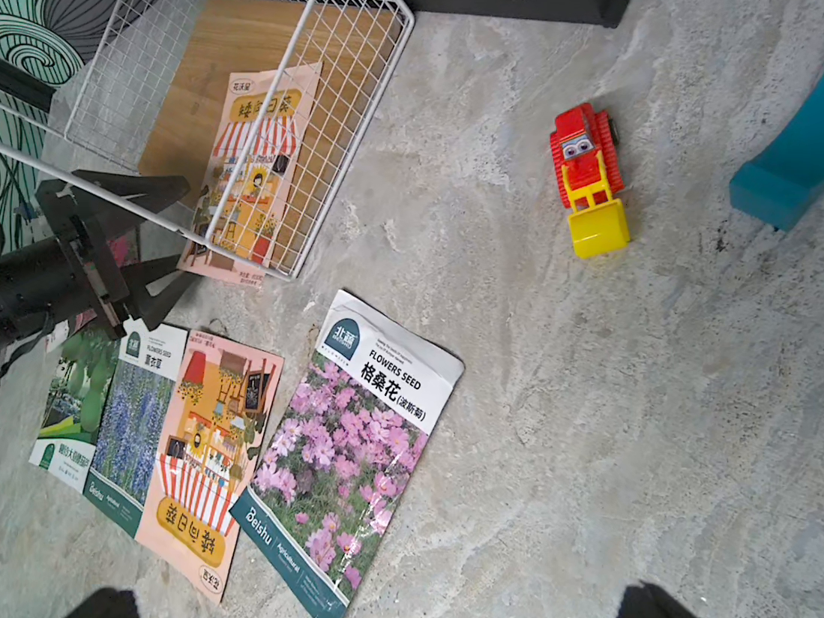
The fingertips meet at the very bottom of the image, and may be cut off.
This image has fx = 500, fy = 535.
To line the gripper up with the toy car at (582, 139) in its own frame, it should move 10cm right and 6cm up.
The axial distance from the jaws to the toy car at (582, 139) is 19cm.
